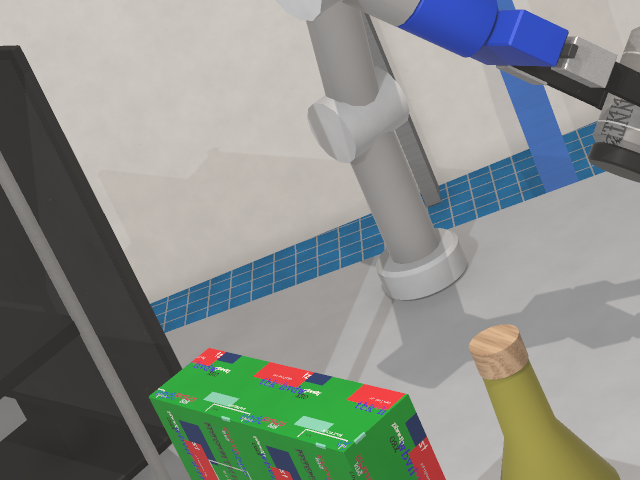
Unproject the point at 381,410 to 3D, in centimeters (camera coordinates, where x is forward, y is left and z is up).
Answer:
(94.9, -3.4, -9.4)

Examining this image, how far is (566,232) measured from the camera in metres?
1.723

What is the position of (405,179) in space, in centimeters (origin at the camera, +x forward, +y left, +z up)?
(168.8, -8.3, 5.9)

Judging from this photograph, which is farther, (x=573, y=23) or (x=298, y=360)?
(x=573, y=23)

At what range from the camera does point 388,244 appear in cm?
172.0

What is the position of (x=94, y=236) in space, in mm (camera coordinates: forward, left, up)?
(1368, 178, 3)

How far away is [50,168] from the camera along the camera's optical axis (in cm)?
135.3

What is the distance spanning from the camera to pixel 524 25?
1237 mm

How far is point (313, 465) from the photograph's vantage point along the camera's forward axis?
963 millimetres

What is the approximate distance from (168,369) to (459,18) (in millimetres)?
384

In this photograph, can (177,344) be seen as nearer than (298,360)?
No

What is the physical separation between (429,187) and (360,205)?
0.178m

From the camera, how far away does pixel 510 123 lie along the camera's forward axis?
367.7cm

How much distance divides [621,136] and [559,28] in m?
0.115

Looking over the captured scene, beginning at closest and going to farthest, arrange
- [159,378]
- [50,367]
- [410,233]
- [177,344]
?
[159,378] → [50,367] → [410,233] → [177,344]

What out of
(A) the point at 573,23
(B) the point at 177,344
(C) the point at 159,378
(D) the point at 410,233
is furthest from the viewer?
(A) the point at 573,23

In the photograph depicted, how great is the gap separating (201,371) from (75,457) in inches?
25.42

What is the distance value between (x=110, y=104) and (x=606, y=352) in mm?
2218

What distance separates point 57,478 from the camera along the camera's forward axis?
166.8 centimetres

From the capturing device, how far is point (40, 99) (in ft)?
4.294

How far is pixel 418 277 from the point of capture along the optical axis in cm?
170.3

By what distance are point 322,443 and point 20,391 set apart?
0.765 m
